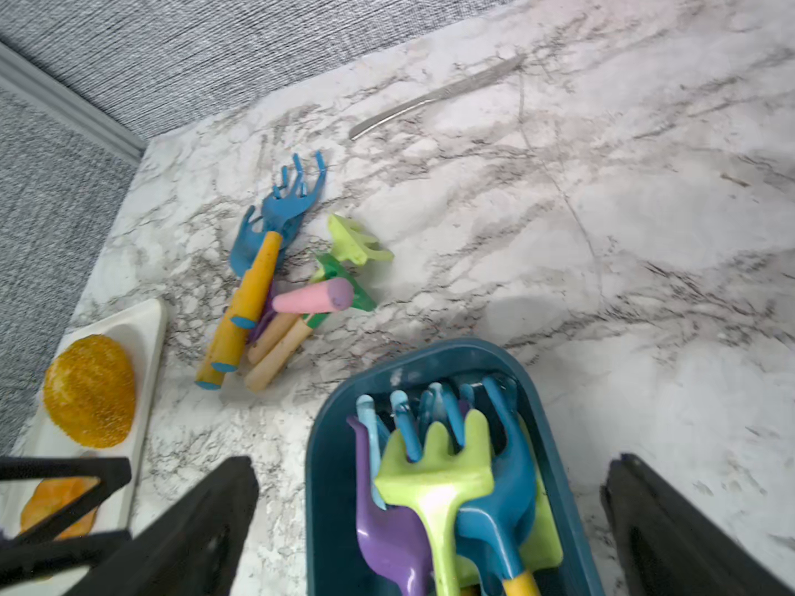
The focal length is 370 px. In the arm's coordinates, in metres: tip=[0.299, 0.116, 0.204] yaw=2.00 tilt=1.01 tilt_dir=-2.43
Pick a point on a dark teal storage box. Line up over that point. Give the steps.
Dark teal storage box: pixel (345, 587)
Where the gripper would land: (539, 482)
Gap right in the picture ≈ -0.127 m
Gap up in the picture ≈ -0.057 m
Picture right, in the arm's axes = (cos(yaw), sin(yaw)) = (cos(2.00), sin(2.00)) = (-0.416, 0.909)
Picture up, in the arm's axes = (-sin(yaw), cos(yaw)) = (-0.909, -0.416)
Move = gap right × picture right + gap up × picture up = -0.127 × (-0.416, 0.909) + (-0.057) × (-0.909, -0.416) = (0.105, -0.092) m
New position = tip + move = (0.299, 0.116) + (0.105, -0.092) = (0.404, 0.024) m
Length of the move = √(0.105² + (-0.092)²) = 0.140 m
Lined up to begin with (within 0.02 m)? 0.140 ≥ 0.02, so no
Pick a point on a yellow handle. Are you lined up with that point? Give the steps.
Yellow handle: pixel (249, 300)
Where the gripper would land: (539, 482)
Gap right in the picture ≈ -0.271 m
Gap up in the picture ≈ 0.151 m
Picture right, in the arm's axes = (cos(yaw), sin(yaw)) = (cos(2.00), sin(2.00)) = (-0.416, 0.909)
Picture up, in the arm's axes = (-sin(yaw), cos(yaw)) = (-0.909, -0.416)
Move = gap right × picture right + gap up × picture up = -0.271 × (-0.416, 0.909) + 0.151 × (-0.909, -0.416) = (-0.025, -0.309) m
New position = tip + move = (0.299, 0.116) + (-0.025, -0.309) = (0.274, -0.193) m
Length of the move = √((-0.025)² + (-0.309)²) = 0.310 m
Lined up (within 0.02 m)? 0.310 ≥ 0.02, so no
